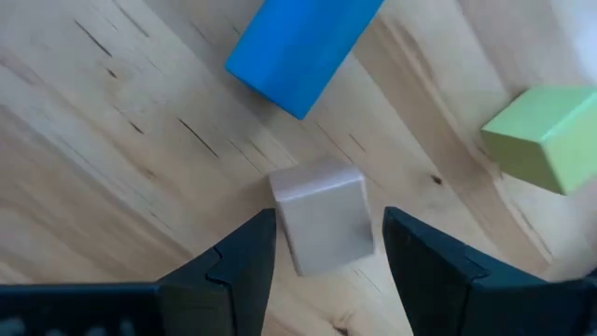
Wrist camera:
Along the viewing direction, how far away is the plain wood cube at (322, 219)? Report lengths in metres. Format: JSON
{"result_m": 0.099}
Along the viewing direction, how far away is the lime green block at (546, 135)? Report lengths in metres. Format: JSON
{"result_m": 0.109}
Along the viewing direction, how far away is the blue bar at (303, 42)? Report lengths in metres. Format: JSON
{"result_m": 0.084}
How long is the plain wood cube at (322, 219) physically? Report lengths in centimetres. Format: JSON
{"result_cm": 4.0}
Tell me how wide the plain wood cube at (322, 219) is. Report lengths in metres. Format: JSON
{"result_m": 0.028}
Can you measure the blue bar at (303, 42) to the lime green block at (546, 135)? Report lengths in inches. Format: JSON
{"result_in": 3.7}
